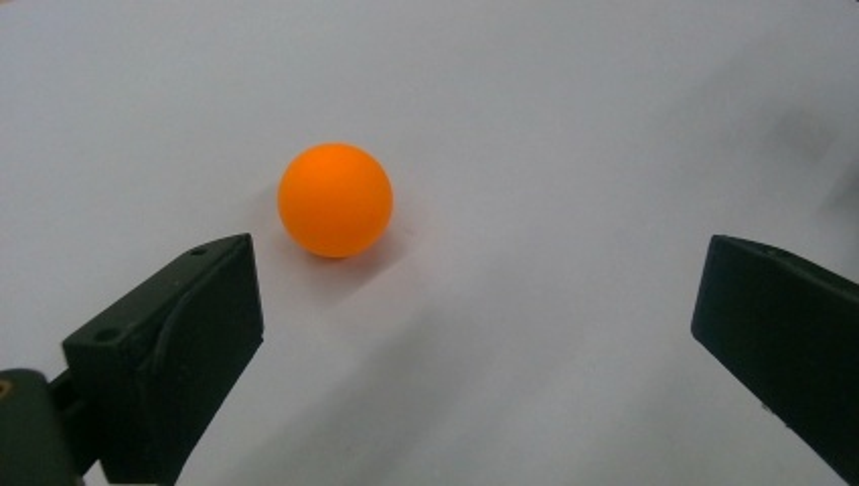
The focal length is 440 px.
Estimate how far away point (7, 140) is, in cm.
18.8
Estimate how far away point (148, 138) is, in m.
0.194
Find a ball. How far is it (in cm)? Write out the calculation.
Pixel: (335, 201)
Endpoints: (335, 142), (335, 258)
Apparent span = 258 - 142 = 116 px
Real span ≈ 4.0 cm
Depth = focal length × real span / apparent span = 440 × 4.0 / 116 = 15.2 cm
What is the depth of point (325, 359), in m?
0.148
